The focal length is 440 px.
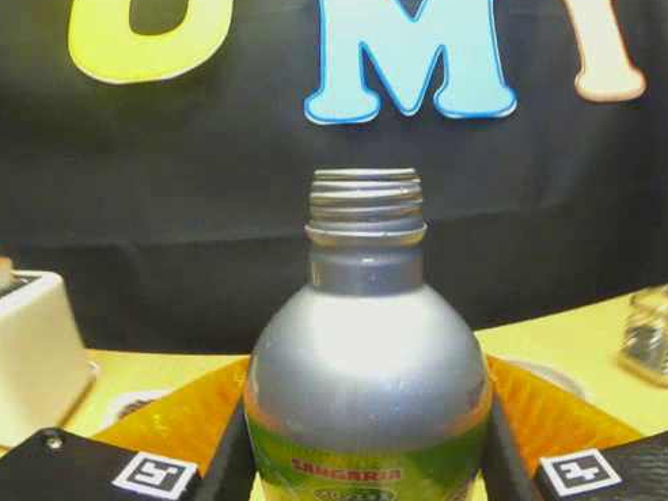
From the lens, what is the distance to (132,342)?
629 millimetres

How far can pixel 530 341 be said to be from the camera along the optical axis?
548 millimetres

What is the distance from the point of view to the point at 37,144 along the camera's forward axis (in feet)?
1.813

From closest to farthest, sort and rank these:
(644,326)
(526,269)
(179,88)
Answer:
1. (644,326)
2. (179,88)
3. (526,269)

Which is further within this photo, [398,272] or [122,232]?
[122,232]

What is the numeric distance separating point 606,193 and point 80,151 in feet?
2.777

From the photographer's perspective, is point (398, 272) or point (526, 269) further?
point (526, 269)

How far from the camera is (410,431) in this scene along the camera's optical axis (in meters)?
0.090

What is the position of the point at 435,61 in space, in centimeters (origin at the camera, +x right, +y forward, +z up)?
(14.6, 58.1, 31.3)

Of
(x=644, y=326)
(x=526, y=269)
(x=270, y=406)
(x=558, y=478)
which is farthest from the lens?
(x=526, y=269)

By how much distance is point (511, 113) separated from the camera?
0.611 metres

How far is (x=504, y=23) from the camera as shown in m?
0.581

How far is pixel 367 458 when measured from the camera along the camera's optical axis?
91 millimetres

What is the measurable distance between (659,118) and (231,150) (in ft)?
2.529

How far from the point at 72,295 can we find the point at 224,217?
29.0 cm

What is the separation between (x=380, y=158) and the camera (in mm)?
603

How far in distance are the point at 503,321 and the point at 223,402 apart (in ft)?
2.094

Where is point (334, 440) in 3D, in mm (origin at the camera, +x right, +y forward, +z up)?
(-1, 91, -49)

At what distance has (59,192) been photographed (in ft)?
1.877

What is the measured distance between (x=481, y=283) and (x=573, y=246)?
18.2 centimetres

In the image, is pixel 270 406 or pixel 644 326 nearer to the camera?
pixel 270 406

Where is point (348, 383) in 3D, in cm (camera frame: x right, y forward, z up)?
(0.3, 9.3, -3.3)

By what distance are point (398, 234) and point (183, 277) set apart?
0.565 meters
